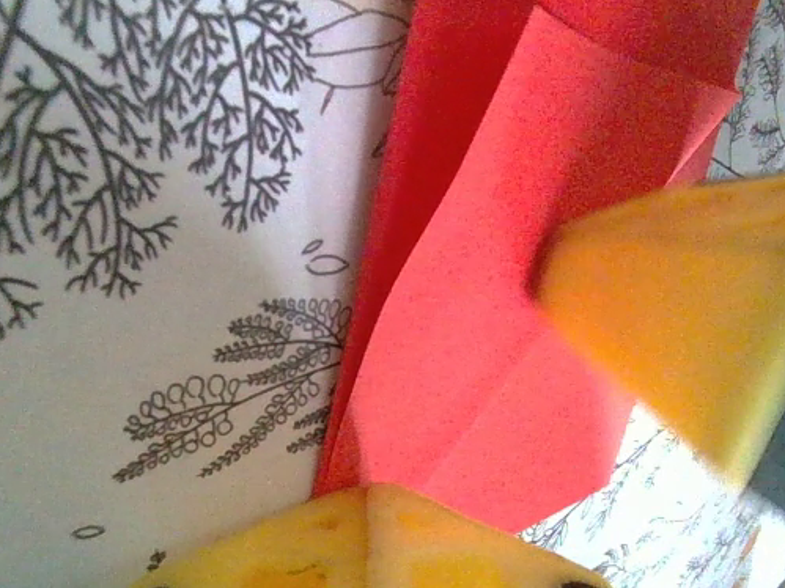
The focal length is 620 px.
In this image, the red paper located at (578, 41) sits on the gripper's right.
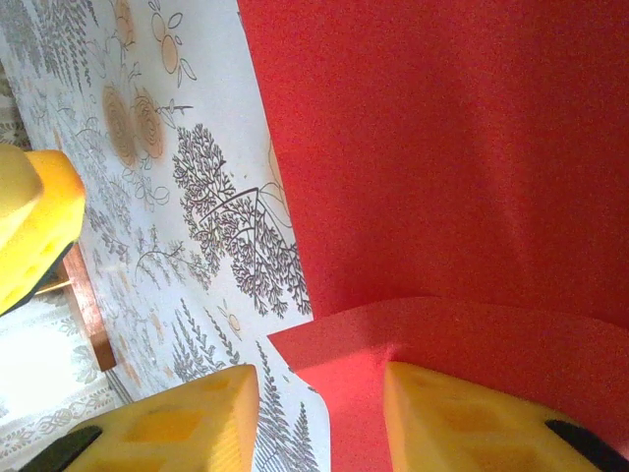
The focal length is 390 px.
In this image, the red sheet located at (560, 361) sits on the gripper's right.
